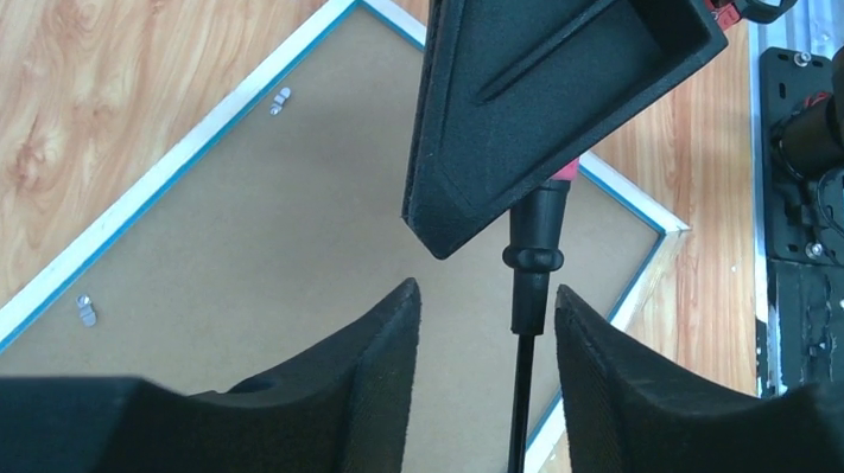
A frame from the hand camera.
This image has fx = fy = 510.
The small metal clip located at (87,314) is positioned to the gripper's left.
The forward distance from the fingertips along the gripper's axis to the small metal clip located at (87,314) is 8.0 cm.
